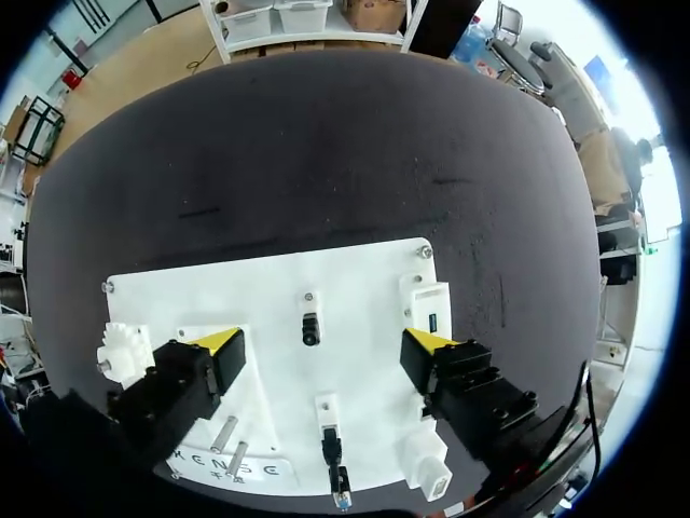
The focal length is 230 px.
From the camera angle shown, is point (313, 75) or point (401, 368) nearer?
point (401, 368)

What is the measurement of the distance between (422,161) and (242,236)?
0.158m

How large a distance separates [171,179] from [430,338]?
221mm

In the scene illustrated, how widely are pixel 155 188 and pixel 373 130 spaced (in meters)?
0.200

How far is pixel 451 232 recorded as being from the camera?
17.0 centimetres

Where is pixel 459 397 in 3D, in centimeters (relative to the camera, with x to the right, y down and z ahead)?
(4.1, 4.6, 5.3)

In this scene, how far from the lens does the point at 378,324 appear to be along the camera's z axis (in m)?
0.151

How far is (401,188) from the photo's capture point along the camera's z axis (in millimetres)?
170

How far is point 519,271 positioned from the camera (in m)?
0.174

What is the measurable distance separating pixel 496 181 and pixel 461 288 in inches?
4.63

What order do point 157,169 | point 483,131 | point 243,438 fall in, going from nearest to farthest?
point 243,438, point 157,169, point 483,131

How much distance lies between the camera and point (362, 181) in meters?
0.168

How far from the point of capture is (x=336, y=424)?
0.140 meters

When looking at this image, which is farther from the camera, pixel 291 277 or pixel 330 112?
pixel 330 112

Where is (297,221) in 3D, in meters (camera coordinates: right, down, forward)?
(-0.025, -0.022, 0.161)

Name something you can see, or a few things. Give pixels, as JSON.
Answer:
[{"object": "small back plug", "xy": [312, 329]}]

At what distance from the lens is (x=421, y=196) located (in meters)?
0.170

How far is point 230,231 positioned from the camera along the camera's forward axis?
15.7 cm
